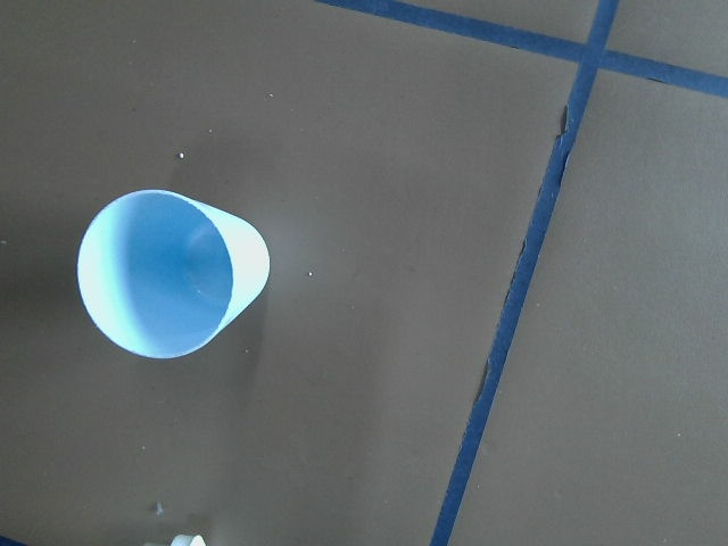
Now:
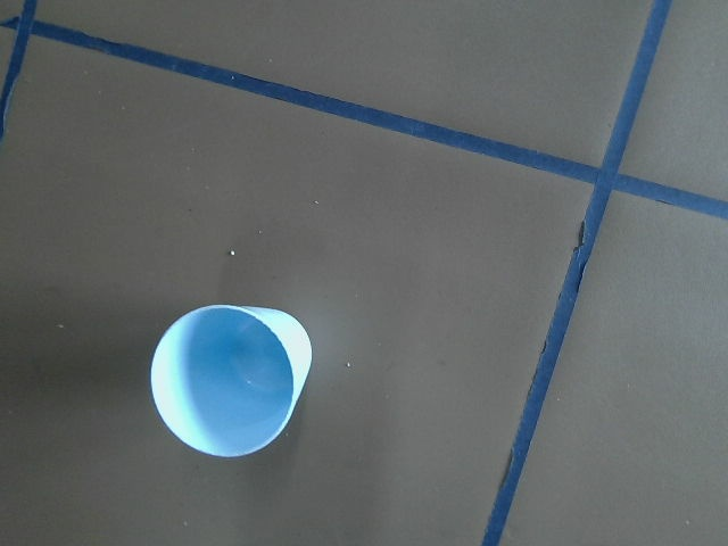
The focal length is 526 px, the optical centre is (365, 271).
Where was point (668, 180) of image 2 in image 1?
[661, 55]
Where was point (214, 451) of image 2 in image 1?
[149, 352]
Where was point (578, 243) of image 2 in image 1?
[560, 131]
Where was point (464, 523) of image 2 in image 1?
[437, 441]
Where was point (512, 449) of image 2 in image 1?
[488, 361]
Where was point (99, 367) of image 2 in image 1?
[46, 285]
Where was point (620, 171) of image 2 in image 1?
[608, 46]
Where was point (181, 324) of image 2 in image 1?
[113, 214]
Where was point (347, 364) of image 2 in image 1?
[309, 273]
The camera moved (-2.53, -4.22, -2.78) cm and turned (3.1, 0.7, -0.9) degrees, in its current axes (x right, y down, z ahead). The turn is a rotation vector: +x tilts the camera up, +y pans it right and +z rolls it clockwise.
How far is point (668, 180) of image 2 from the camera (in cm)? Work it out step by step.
Same point in image 1: (661, 55)
Lens distortion: small
With the camera's turn undone = (661, 55) rotated by (-3.1, -0.7, 0.9) degrees = (650, 93)
Parallax in y = 93 - 180 = -87 px
Pixels from centre = 93 - 271 = -178 px
Depth = (focal length * move down - pixels from centre * move ahead) / parallax = (526 * (-4.22) - (-178) * (-2.78)) / (-87) = (-2219.72 - 494.84) / (-87) = -2714.56 / (-87) = 31.2 cm
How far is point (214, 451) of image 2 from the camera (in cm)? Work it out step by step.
Same point in image 1: (149, 352)
Lens distortion: small
With the camera's turn undone = (149, 352) rotated by (-3.1, -0.7, 0.9) degrees = (138, 378)
Parallax in x = 138 - 214 = -76 px
Pixels from centre = 138 - 365 = -227 px
Depth = (focal length * move right - pixels from centre * move ahead) / parallax = (526 * (-2.53) - (-227) * (-2.78)) / (-76) = (-1330.78 - 631.06) / (-76) = -1961.84 / (-76) = 25.8 cm
